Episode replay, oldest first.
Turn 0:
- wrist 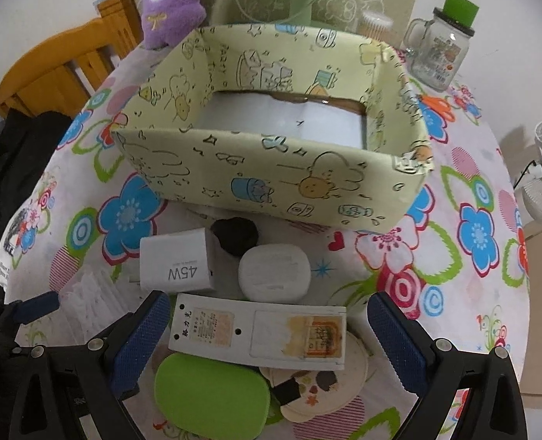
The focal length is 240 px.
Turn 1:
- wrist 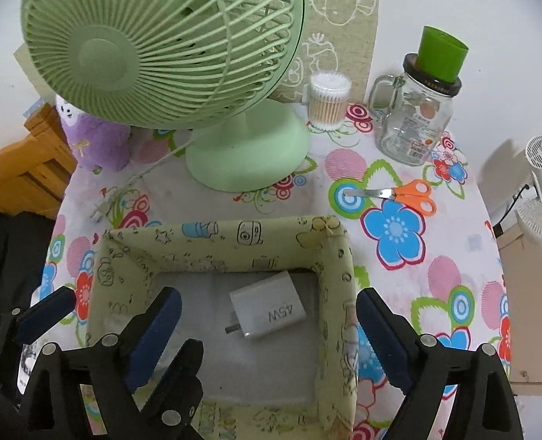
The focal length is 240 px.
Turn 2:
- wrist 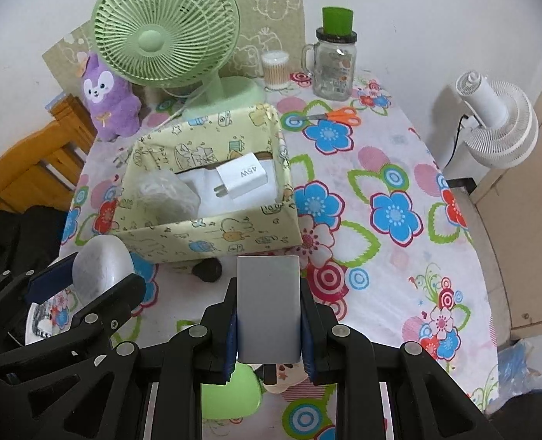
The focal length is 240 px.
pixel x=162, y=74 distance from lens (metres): 0.266
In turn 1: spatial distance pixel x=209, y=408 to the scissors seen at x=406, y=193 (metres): 0.318
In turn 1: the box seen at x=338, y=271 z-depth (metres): 0.147
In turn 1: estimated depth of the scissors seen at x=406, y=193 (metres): 0.270
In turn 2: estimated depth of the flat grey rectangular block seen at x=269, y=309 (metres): 0.089
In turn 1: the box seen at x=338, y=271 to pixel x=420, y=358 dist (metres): 0.088
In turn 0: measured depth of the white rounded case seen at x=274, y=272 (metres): 0.167
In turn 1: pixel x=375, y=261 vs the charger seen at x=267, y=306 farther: pixel x=375, y=261
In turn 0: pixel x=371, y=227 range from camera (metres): 0.169
